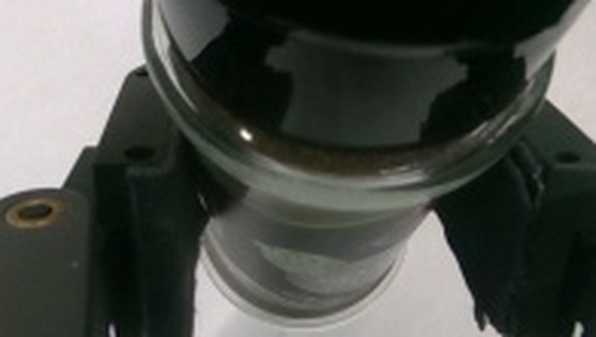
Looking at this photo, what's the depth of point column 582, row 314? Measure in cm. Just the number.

8.5

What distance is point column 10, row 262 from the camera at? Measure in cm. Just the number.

6.8

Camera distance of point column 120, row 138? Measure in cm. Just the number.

8.7

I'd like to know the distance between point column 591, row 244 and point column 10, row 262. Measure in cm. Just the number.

6.9

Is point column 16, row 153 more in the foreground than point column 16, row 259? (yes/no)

No

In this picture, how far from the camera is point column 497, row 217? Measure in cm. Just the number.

9.0

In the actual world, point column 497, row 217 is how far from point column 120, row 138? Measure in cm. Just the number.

5.2

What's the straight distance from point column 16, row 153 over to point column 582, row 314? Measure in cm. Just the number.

17.0

